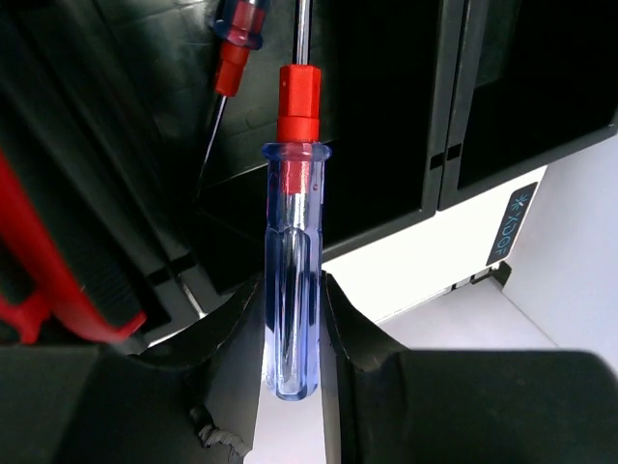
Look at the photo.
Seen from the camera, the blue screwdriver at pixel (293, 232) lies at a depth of 12.7 centimetres.
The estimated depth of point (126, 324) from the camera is 13.1 centimetres.
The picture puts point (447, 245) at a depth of 36.1 centimetres.
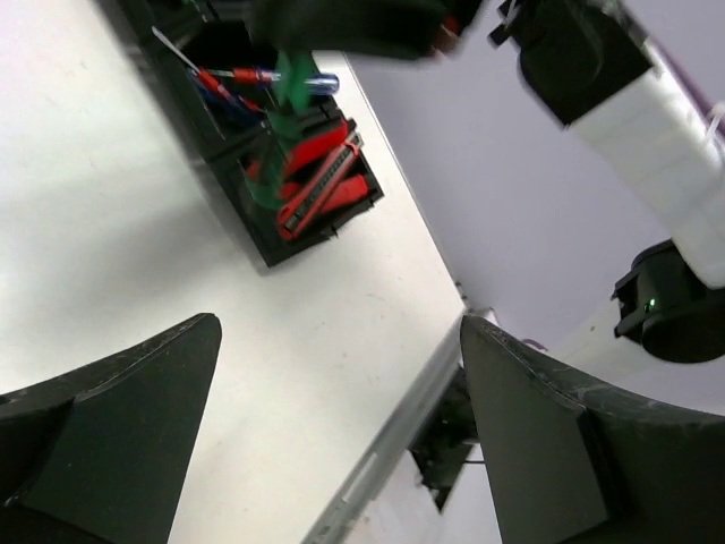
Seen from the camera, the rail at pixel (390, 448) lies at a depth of 55.9 centimetres.
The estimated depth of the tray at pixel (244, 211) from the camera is 45.1 centimetres.
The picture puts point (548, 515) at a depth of 8.3 centimetres.
